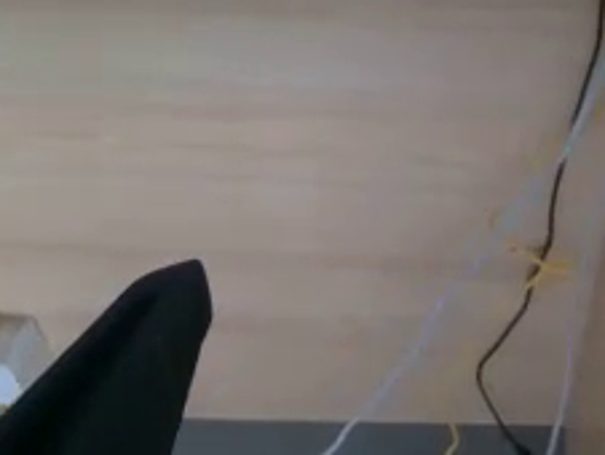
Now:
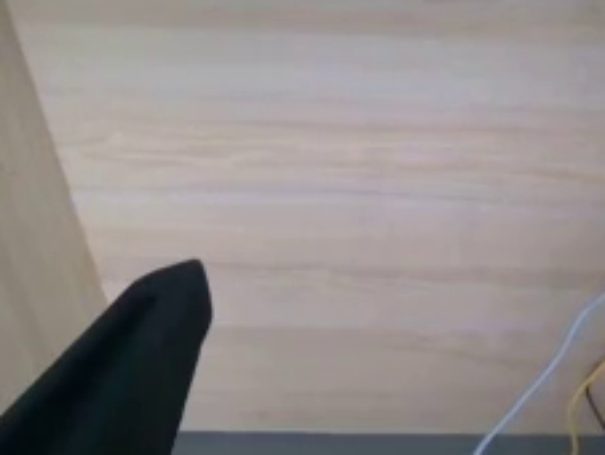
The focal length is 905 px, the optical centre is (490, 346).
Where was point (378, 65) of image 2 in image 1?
[227, 48]
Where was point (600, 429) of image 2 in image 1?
[492, 419]
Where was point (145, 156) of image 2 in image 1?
[5, 138]
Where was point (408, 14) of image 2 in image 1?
out of view
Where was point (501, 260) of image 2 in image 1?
[376, 247]
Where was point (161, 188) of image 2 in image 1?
[25, 170]
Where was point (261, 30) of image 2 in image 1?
[104, 11]
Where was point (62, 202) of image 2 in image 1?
out of view
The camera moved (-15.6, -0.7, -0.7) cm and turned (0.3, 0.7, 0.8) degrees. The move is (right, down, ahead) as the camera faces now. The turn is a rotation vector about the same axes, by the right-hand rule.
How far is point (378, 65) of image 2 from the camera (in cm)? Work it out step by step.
Match in image 1: (227, 48)
Lens distortion: small
With the camera's turn undone = (227, 48) rotated by (-0.3, -0.7, -0.8) degrees = (211, 56)
Disparity in x = 211 − 378 = -167 px
Pixels from centre = 211 − 490 = -279 px
Depth = (focal length × move right − pixels from centre × move ahead) / disparity = (905 × (-15.6) − (-279) × (-0.7)) / (-167) = (-14118 − 195.3) / (-167) = -14313.3 / (-167) = 85.7 cm
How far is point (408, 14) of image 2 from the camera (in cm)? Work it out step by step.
Match in image 1: out of view, so can't triangulate
Depth by eye ≈ 81.1 cm
